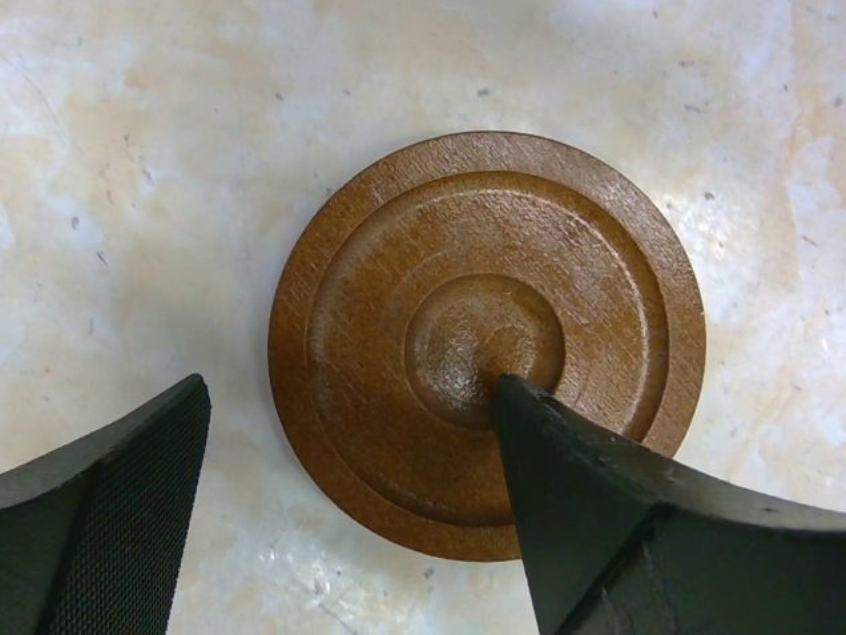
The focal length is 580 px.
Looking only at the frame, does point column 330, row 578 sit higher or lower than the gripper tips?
lower
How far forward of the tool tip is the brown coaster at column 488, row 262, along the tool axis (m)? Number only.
0.025
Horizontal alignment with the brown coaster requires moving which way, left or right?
right
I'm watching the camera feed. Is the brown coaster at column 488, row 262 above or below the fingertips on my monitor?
above
